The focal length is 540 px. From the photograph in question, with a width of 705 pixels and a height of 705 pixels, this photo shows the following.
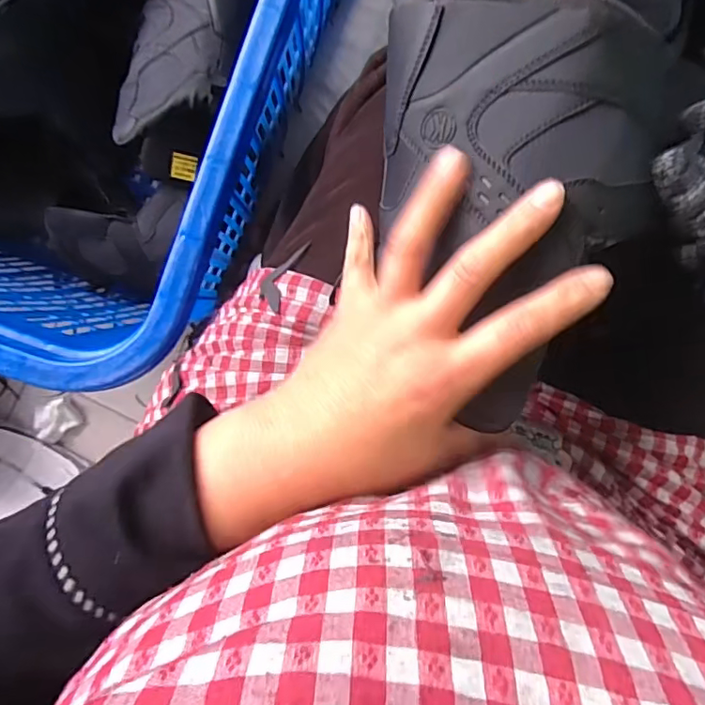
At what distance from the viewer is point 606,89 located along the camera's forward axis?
0.801ft

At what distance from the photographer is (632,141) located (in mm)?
256

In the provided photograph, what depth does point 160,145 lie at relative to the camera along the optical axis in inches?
26.36

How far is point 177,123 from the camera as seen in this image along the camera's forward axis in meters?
0.66

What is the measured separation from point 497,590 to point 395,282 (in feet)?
0.47

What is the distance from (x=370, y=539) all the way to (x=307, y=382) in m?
0.09

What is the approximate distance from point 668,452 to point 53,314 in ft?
1.90

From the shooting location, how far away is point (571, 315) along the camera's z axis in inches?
9.45

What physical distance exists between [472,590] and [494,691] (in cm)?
3.1

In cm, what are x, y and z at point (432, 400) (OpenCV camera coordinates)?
(3.7, 2.2, 24.8)

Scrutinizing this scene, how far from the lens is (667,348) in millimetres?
411

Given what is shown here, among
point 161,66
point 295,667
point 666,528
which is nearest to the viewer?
point 295,667

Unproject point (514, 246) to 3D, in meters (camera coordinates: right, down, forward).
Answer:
(0.073, -0.048, 0.240)

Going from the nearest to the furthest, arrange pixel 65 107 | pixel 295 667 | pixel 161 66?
pixel 295 667 < pixel 161 66 < pixel 65 107

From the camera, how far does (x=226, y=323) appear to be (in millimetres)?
413

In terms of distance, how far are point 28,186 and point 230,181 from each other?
54.5 cm

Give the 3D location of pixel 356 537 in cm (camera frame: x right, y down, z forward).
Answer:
(0.2, 6.5, 19.4)

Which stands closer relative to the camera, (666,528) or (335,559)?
(335,559)

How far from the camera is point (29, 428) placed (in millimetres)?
841

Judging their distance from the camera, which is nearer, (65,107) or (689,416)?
(689,416)

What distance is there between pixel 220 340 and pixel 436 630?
0.29m

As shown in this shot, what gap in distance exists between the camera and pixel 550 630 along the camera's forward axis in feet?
0.54
